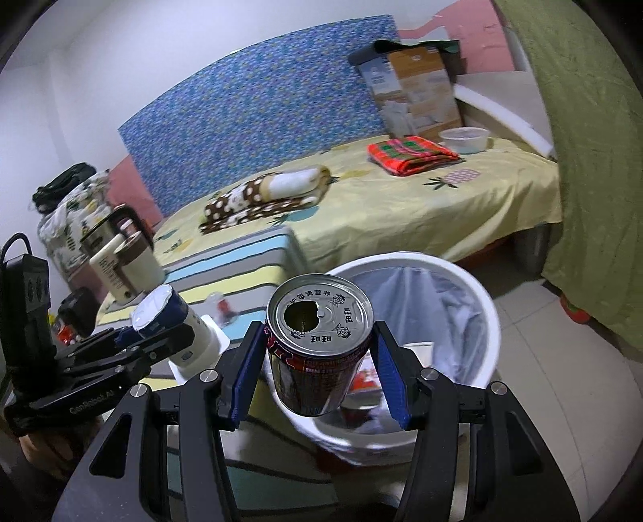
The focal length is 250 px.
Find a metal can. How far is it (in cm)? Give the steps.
Pixel: (320, 318)
Edges: (267, 341), (368, 349)
Size in the image = √((368 − 267)² + (349 − 341)²) = 101 px
True size ≈ 4.6 cm
Depth = focal length × true size ÷ size in the image = 250 × 4.6 ÷ 101 = 11.4 cm
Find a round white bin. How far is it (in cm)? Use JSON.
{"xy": [356, 448], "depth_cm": 14.7}
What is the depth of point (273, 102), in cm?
120.1
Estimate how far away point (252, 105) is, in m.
1.202
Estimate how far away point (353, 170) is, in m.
0.952
